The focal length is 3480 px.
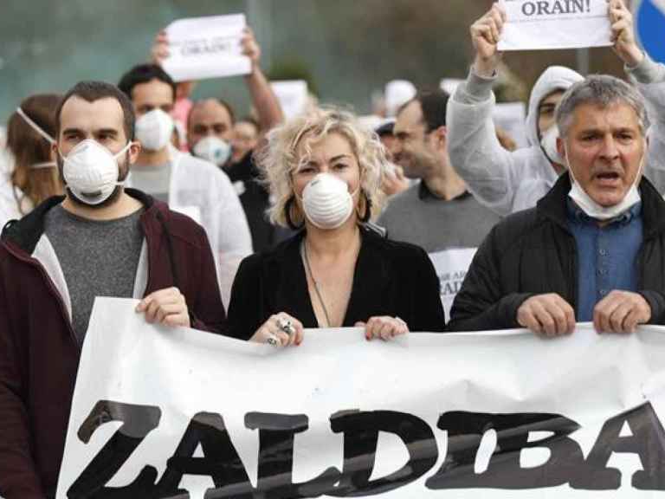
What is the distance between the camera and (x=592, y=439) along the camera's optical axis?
9946mm

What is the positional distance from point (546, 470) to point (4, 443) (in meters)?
1.54

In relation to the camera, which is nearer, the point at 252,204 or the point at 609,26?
the point at 609,26

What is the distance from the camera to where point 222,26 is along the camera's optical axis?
59.5 ft

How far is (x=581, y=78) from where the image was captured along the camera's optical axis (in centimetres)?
1286

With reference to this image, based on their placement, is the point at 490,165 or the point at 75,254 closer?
the point at 75,254

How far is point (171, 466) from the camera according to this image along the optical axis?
10083 millimetres

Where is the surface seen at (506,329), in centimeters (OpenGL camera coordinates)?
(50, -23, -1007)

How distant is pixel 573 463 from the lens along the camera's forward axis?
9.88 meters

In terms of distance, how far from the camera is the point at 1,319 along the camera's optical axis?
10026 millimetres

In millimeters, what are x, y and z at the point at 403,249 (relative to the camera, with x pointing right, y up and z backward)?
(218, 1, -10780)

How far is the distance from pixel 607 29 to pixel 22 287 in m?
2.04

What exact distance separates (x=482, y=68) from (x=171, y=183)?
3522 millimetres

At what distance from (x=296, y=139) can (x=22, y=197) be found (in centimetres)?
208

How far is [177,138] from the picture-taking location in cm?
1648

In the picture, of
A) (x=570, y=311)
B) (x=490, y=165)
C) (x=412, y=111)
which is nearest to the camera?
(x=570, y=311)

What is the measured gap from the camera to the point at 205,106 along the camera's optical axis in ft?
62.8

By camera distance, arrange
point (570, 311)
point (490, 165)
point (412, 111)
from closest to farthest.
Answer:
point (570, 311) < point (490, 165) < point (412, 111)

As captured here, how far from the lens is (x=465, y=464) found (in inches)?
394

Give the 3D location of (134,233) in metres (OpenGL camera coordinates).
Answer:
(-0.59, 0.05, -10.33)

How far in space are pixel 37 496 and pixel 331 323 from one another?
124 centimetres

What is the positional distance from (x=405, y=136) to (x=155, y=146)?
41.9 inches
